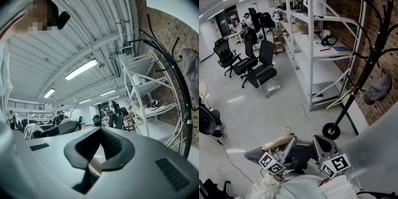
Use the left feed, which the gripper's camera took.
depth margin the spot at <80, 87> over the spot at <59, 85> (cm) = 85
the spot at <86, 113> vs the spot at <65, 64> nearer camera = spot at <65, 64>
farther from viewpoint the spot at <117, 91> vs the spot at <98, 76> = spot at <117, 91>
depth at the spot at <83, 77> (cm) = 267
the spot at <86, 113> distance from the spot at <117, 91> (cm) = 291
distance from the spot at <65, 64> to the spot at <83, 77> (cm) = 117
